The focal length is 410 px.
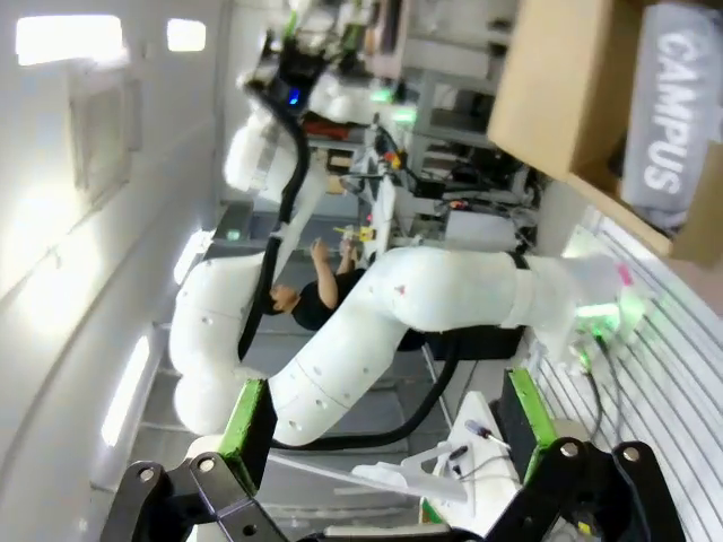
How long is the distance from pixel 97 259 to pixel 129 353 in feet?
2.763

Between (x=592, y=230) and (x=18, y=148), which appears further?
(x=18, y=148)

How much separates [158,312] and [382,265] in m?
3.276

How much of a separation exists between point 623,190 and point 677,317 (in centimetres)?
27.1

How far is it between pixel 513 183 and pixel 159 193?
8.971 ft

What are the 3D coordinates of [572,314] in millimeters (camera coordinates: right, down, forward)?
(325, 54, 578)

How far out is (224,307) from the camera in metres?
0.613

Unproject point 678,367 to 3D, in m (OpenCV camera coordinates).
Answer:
(0.441, 0.122, 0.445)

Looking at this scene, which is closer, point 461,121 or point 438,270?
point 438,270

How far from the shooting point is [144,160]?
2.763 meters

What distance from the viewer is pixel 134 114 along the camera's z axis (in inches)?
97.28

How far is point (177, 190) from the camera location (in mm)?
3552

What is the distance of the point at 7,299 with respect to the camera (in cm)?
136.2

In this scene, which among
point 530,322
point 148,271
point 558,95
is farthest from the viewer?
point 148,271

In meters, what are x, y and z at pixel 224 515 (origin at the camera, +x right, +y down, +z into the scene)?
(-0.032, 0.056, 0.083)

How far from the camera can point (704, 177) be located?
23.3 centimetres

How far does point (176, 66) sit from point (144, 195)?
123.5cm

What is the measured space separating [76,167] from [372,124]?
1654mm

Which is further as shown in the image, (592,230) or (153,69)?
(153,69)

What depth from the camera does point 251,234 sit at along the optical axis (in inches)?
200.68

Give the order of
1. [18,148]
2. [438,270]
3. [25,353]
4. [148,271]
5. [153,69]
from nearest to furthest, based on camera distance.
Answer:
1. [438,270]
2. [18,148]
3. [25,353]
4. [153,69]
5. [148,271]

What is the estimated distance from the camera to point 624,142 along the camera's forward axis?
0.374 meters

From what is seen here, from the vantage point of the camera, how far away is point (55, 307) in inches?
70.00
